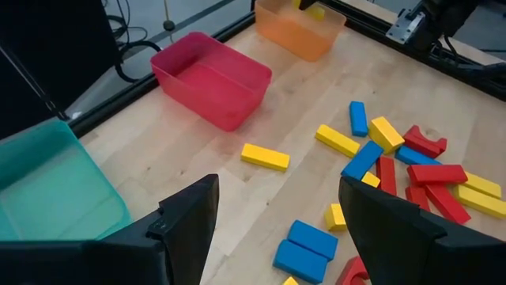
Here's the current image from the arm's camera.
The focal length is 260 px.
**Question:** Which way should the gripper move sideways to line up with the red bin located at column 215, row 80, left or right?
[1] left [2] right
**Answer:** 1

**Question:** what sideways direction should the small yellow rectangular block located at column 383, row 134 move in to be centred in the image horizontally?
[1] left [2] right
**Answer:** 1

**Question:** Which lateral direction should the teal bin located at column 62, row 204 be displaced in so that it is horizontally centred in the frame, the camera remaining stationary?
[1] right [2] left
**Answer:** 1

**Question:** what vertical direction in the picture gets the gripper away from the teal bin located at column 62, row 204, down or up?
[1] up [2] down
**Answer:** 1

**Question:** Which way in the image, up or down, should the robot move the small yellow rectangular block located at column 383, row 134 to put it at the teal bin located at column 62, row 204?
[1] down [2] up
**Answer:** 1

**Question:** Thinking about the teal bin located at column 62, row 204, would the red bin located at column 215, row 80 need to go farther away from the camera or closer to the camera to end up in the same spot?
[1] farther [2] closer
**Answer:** 2

